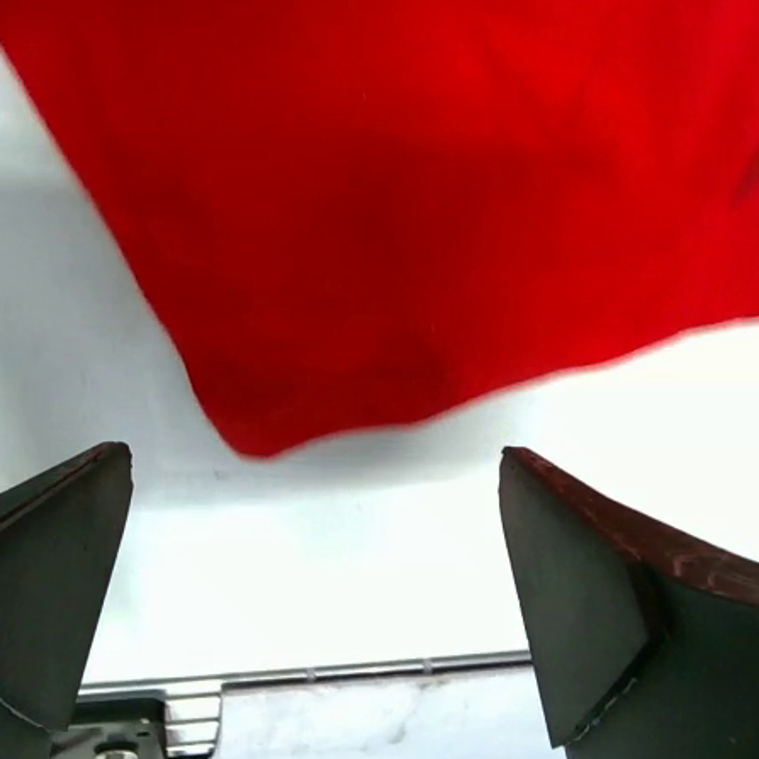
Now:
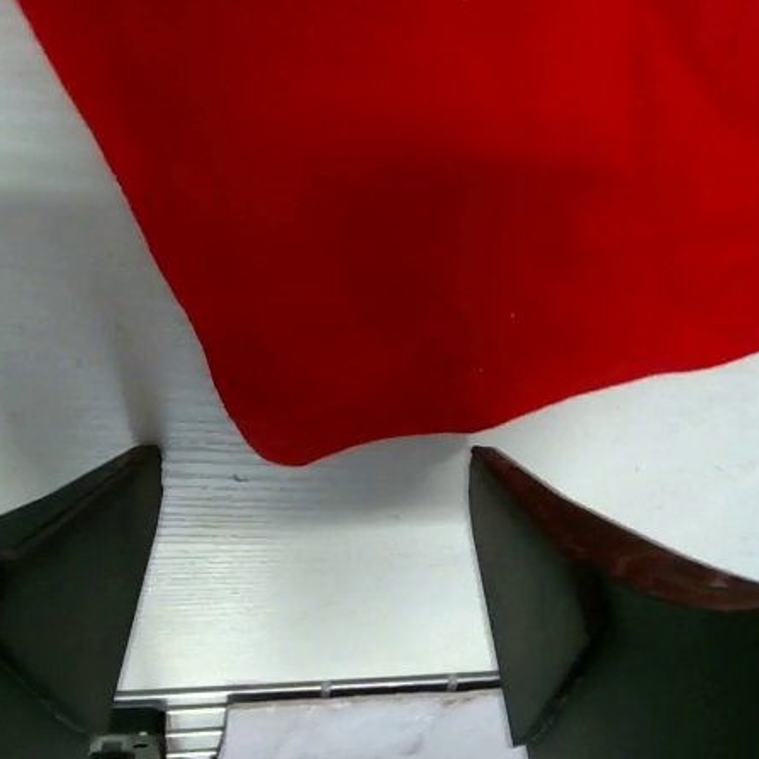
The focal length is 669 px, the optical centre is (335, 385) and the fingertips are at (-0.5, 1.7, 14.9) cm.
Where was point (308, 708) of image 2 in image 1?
[295, 694]
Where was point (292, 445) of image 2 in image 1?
[262, 441]
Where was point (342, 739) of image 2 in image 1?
[330, 727]
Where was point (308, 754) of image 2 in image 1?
[299, 743]
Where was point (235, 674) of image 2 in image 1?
[224, 663]
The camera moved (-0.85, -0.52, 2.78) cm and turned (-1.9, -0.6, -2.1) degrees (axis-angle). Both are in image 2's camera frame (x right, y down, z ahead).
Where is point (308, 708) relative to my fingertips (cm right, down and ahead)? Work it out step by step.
Same point in image 1: (295, 694)
Lens distortion: small
With the camera's turn undone = (295, 694) rotated by (1.9, 0.6, 2.1) degrees = (292, 666)
Shift in y = 666 − 708 = -42 px
Pixels from centre = 666 − 385 = 281 px
Depth = (focal length × move down − pixels from centre × move ahead) ÷ shift = (669 × (-0.52) − 281 × 2.78) ÷ (-42) = (-347.88 − 781.18) ÷ (-42) = -1129.06 ÷ (-42) = 26.9 cm
Right of the camera = (x − centre x) × depth ÷ focal length = (308 − 335) × 26.9 ÷ 669 = -1.1 cm
Down from the camera = (y − centre y) × depth ÷ focal length = (708 − 385) × 26.9 ÷ 669 = 13.0 cm
From the fingertips = (right, down, depth) − fingertips = (-1.1, 13.0, 26.9) − (-0.5, 1.7, 14.9) = (-0.6, 11.3, 12.0) cm
Between the fingers? no
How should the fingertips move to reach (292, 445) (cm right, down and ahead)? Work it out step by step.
Same point in image 1: (262, 441)
Lens distortion: small
With the camera's turn undone = (262, 441) rotated by (1.9, 0.6, 2.1) degrees = (268, 416)
Shift in y = 416 − 445 = -29 px
Pixels from centre = 416 − 385 = 31 px
Depth = (focal length × move down − pixels from centre × move ahead) ÷ shift = (669 × (-0.52) − 31 × 2.78) ÷ (-29) = (-347.88 − 86.18) ÷ (-29) = -434.06 ÷ (-29) = 15.0 cm
Right of the camera = (x − centre x) × depth ÷ focal length = (292 − 335) × 15.0 ÷ 669 = -1.0 cm
Down from the camera = (y − centre y) × depth ÷ focal length = (445 − 385) × 15.0 ÷ 669 = 1.3 cm
From the fingertips = (right, down, depth) − fingertips = (-1.0, 1.3, 15.0) − (-0.5, 1.7, 14.9) = (-0.5, -0.4, 0.1) cm
Between the fingers? yes
